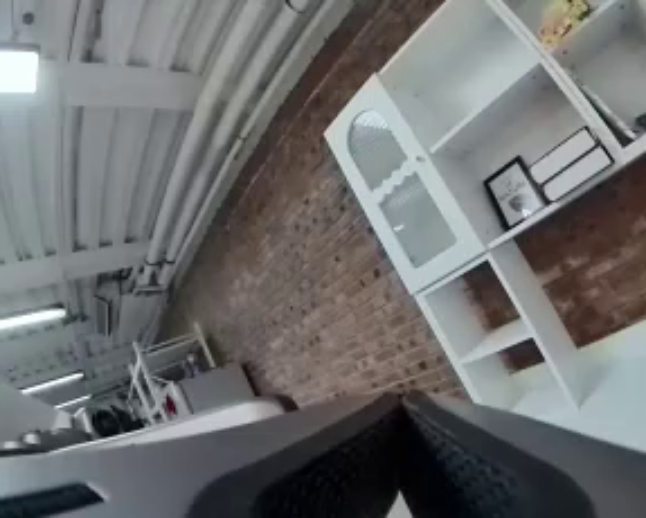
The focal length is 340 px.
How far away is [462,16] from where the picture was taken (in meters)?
0.816

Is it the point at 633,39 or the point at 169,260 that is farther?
the point at 169,260

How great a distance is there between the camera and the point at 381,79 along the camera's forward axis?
993 millimetres

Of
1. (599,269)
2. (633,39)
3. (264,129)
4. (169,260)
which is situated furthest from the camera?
(169,260)

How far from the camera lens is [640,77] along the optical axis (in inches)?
23.51

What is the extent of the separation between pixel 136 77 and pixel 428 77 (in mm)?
1555

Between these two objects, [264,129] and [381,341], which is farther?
[264,129]

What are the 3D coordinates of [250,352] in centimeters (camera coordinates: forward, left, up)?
(268.7, 57.1, -72.3)

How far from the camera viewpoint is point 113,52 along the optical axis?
5.053 feet

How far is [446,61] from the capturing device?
3.237ft

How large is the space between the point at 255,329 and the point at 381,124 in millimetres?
1927

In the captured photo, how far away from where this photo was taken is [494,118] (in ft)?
2.759

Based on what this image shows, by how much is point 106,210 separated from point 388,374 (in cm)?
250.1

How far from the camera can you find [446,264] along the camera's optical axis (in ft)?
3.020

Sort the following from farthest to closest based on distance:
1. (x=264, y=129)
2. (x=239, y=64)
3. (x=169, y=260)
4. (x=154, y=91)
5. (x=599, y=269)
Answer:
(x=169, y=260)
(x=264, y=129)
(x=154, y=91)
(x=239, y=64)
(x=599, y=269)

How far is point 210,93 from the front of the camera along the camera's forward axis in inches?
61.19

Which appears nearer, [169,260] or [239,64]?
[239,64]

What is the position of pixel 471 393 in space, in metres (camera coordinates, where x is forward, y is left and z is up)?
(0.947, -0.438, -0.423)

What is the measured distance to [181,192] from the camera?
221.0cm

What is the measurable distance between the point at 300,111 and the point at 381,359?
136.2 centimetres

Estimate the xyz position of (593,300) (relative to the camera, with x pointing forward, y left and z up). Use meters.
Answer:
(0.875, -0.856, -0.154)

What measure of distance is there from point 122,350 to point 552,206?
5183 millimetres

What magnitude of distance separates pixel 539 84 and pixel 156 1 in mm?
1740
